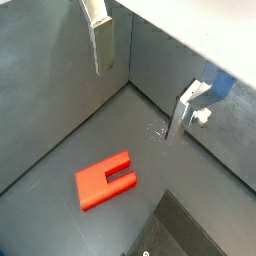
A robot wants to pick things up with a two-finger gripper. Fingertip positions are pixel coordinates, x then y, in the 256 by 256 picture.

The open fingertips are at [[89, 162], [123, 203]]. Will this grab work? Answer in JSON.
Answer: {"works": true}

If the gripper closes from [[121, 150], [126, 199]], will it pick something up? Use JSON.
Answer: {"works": true}

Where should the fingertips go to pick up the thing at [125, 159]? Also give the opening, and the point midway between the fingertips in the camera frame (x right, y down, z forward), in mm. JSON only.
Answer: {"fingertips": [[101, 159], [113, 206]], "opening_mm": 74, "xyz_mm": [-34, 72, 290]}

